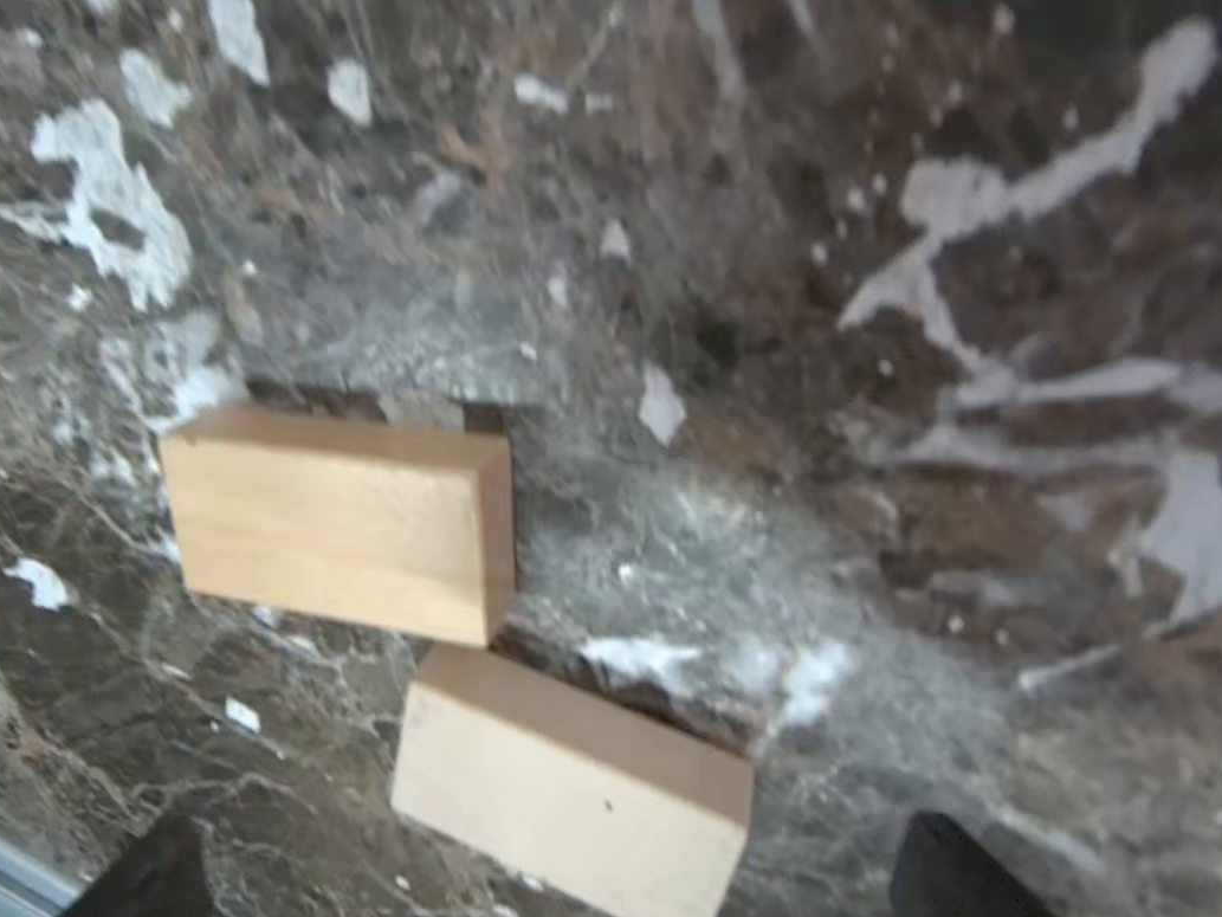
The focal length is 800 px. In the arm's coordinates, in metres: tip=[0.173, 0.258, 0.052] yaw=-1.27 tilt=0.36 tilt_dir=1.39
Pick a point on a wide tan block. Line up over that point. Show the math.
Wide tan block: at (550, 779)
Going straight down, the gripper lands at: (636, 645)
Offset right in the image ≈ -0.010 m
Offset up in the image ≈ -0.017 m
Image right, in the arm's axes = (cos(yaw), sin(yaw)) = (cos(-1.27), sin(-1.27)) = (0.296, -0.955)
Image up, in the arm's axes = (-sin(yaw), cos(yaw)) = (0.955, 0.296)
Move = offset right × image right + offset up × image up = -0.010 × (0.296, -0.955) + (-0.017) × (0.955, 0.296) = (-0.019, 0.005) m
New position = tip + move = (0.173, 0.258) + (-0.019, 0.005) = (0.154, 0.263) m
Length of the move = √((-0.019)² + 0.005²) = 0.01965 m
Already lined up (within 0.02 m)? 0.01965 < 0.02, so yes
